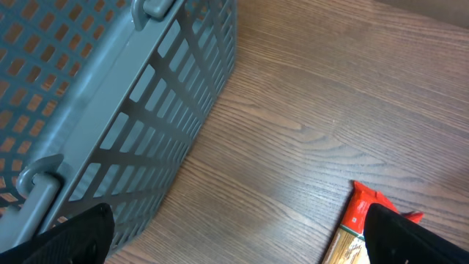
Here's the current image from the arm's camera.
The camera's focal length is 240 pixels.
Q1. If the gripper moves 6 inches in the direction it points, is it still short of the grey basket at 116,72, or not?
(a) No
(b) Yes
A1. (a) No

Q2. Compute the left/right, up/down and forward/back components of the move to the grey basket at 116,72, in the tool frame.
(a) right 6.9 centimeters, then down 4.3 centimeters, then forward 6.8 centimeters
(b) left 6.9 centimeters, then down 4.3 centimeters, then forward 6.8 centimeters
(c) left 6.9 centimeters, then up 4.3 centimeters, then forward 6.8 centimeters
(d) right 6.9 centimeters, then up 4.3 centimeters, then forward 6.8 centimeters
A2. (c) left 6.9 centimeters, then up 4.3 centimeters, then forward 6.8 centimeters

